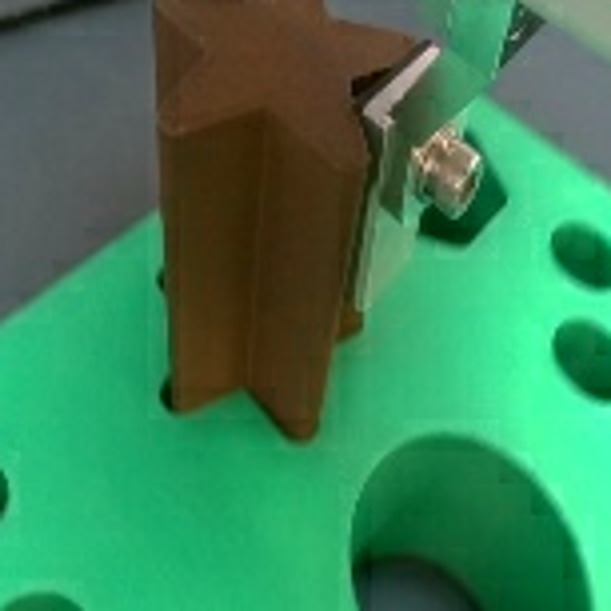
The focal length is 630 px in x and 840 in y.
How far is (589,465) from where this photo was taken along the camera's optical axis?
14.8 cm

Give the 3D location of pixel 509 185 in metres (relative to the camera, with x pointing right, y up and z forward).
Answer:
(0.064, 0.028, 0.201)

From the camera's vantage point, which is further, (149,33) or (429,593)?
(149,33)

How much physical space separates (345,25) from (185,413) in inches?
2.84

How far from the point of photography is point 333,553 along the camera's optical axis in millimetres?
128

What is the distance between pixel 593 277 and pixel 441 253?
0.179 ft

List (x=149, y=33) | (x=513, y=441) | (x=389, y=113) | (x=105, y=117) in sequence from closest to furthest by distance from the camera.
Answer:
(x=389, y=113) < (x=513, y=441) < (x=105, y=117) < (x=149, y=33)

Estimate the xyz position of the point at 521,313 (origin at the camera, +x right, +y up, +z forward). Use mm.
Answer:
(57, -2, 171)

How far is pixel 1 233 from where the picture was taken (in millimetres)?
236

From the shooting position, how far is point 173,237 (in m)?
0.115

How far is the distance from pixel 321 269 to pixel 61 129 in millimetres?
200

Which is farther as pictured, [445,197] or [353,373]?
[353,373]

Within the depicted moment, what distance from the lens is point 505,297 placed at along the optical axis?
0.570ft

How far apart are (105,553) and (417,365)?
0.081m

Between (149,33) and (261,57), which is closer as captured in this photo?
(261,57)

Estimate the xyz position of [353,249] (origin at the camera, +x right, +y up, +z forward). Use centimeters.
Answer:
(0.9, 0.8, 12.5)

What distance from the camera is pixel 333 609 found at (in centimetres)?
12.2

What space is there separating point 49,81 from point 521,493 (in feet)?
0.813

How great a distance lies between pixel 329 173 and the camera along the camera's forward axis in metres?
0.105

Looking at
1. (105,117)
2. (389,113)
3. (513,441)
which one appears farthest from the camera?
(105,117)

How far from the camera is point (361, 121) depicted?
11.3cm

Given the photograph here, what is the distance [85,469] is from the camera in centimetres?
13.1

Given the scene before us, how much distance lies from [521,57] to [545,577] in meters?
0.253
